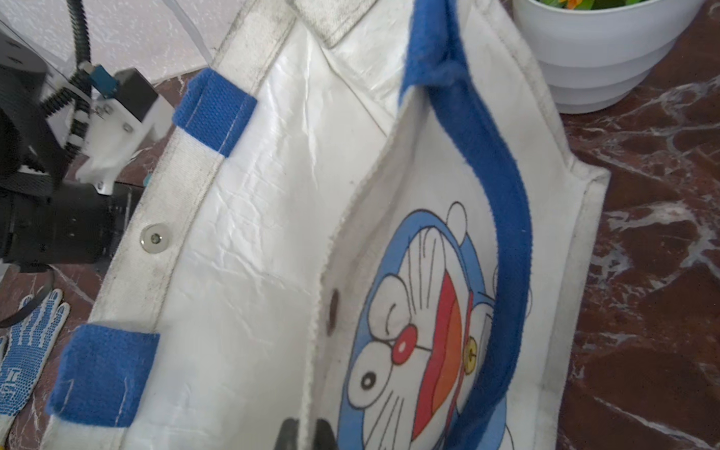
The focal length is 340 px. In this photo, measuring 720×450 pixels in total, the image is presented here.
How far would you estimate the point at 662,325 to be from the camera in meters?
0.282

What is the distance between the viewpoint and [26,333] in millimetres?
446

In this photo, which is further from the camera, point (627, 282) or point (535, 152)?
point (627, 282)

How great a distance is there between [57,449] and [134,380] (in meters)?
0.041

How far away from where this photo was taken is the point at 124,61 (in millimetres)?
662

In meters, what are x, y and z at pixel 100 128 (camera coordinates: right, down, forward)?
(-0.184, -0.064, 0.217)

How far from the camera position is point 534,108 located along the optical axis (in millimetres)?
211

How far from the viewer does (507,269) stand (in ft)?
0.669

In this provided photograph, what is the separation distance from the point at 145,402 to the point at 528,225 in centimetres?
22.6

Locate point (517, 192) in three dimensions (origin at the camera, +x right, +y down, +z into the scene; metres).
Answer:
(0.076, -0.014, 0.187)

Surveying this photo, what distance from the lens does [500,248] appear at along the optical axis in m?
0.202

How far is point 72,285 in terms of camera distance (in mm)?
471

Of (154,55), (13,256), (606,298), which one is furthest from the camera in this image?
(154,55)

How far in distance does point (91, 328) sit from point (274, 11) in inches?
7.58

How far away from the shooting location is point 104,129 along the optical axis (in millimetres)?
219

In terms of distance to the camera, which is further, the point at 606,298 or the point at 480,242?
the point at 606,298

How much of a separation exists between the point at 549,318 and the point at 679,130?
199 mm

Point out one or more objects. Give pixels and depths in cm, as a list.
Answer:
- pouch (249, 247): 21.0 cm
- flower pot (593, 51): 29.8 cm
- blue cartoon cat (422, 342): 14.5 cm
